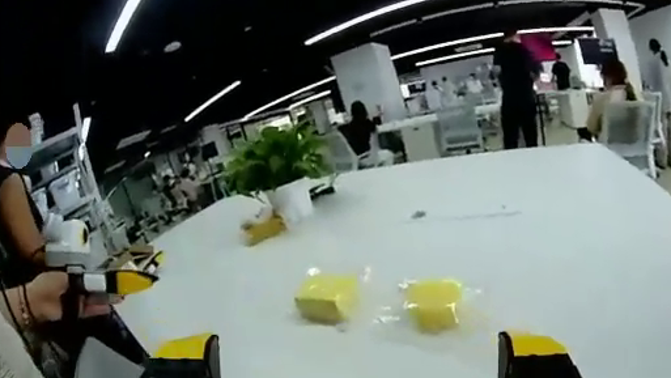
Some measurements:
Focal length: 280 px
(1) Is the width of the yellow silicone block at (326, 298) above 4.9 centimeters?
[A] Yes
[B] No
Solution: A
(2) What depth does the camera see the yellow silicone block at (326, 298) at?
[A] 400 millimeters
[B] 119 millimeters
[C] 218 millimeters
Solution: A
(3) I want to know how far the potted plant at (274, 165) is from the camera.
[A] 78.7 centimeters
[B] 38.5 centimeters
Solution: A
